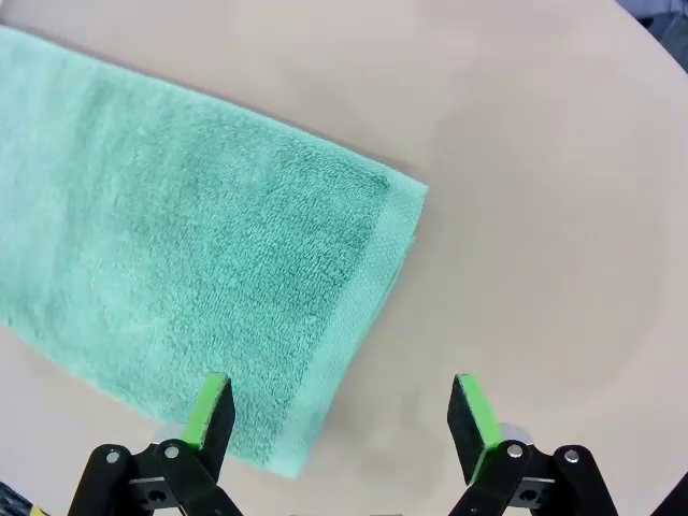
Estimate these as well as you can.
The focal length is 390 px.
1. Is the camera closer to the spot at pixel (188, 165) than to the spot at pixel (61, 428)? Return a boolean.
True
2. Range to the spot at pixel (186, 194)?
Along the camera's viewing axis, the spot at pixel (186, 194) is 17.8 cm out.
3. quick q: the spot at pixel (678, 291) under 8 cm from the cam? Return a boolean.
False
4. Which is nearest the camera out of the spot at pixel (622, 271) and the spot at pixel (610, 44)?
Comparing the spot at pixel (622, 271) with the spot at pixel (610, 44), the nearer to the camera is the spot at pixel (610, 44).
5. Taking depth into account, what's the distance between the spot at pixel (186, 194) and the spot at pixel (610, 44)?
In the real scene, the spot at pixel (186, 194) and the spot at pixel (610, 44) are separated by 24.6 cm, point to point.
6. camera to the spot at pixel (238, 243) distance pls
From the lens, the spot at pixel (238, 243) is about 18.5 cm away.
7. Based on this photo, what's the distance between the spot at pixel (622, 271) and the spot at pixel (238, 243)?
A string stretched from the spot at pixel (622, 271) to the spot at pixel (238, 243) would measure 22.1 cm.
